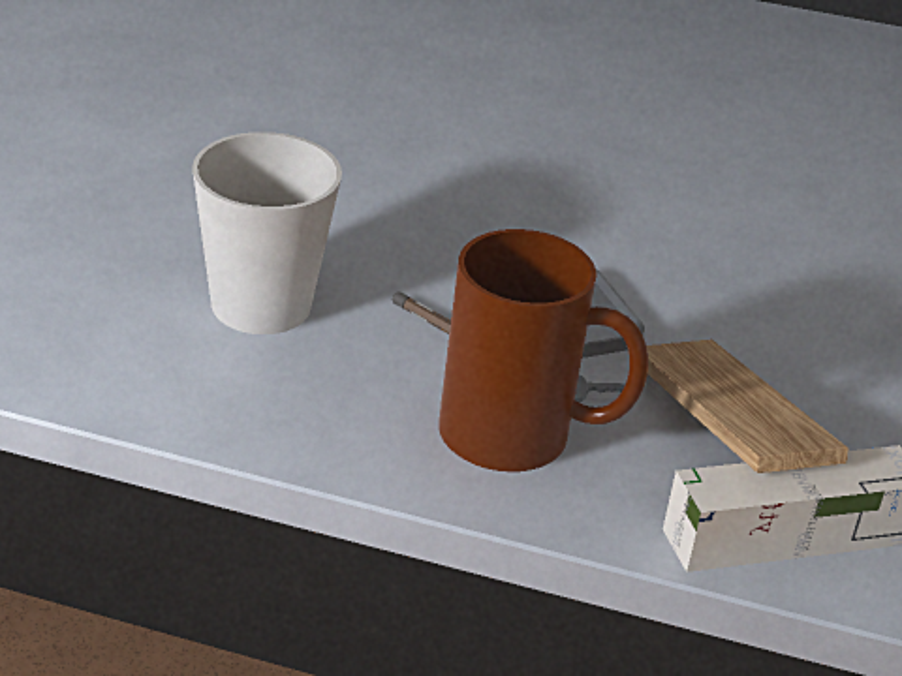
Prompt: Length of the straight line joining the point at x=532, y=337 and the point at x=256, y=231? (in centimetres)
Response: roughly 18 cm

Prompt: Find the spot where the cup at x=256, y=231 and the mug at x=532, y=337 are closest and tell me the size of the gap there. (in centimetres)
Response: roughly 10 cm

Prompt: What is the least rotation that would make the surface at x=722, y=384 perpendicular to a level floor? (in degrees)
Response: roughly 74°

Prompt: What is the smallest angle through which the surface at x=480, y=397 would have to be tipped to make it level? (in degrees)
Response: roughly 90°

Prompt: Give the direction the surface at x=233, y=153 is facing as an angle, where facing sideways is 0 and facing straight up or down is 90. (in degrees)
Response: roughly 8°

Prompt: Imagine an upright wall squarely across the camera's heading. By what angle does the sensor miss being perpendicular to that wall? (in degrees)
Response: roughly 54°

